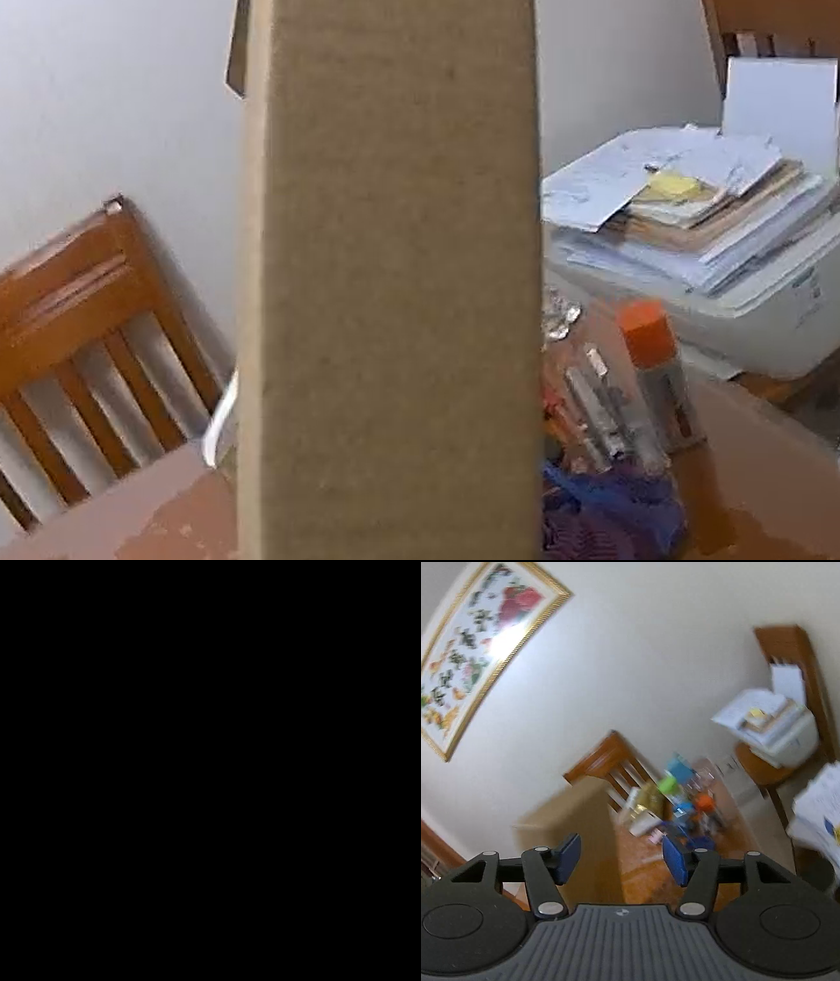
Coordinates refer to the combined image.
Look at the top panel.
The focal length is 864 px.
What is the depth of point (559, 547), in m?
0.38
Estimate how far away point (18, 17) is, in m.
0.99
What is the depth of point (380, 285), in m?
0.09
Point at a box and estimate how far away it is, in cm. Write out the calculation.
Location: (390, 214)
Edge pixels: (241, 247), (540, 250)
Size in the image = sqrt((540 - 241)^2 + (250 - 247)^2) = 299 px
Actual size ≈ 3.2 cm
Depth = focal length * actual size / size in the image = 864 * 3.2 / 299 = 9.2 cm
